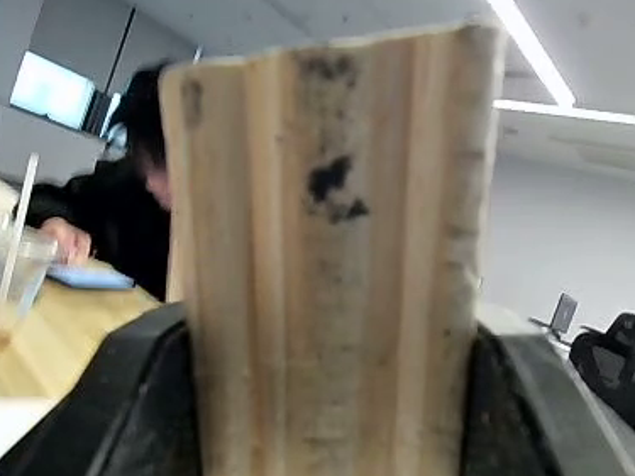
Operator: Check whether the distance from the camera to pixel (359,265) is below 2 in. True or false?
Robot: False.
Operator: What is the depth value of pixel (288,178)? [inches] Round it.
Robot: 3 in.
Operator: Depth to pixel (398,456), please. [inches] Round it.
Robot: 3 in.
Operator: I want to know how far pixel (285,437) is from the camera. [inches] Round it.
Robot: 3 in.
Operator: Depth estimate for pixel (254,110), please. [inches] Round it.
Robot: 3 in.
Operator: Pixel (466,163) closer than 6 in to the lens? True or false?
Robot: True.
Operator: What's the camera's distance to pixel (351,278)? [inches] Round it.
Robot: 3 in.
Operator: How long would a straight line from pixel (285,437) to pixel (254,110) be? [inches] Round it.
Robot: 2 in.
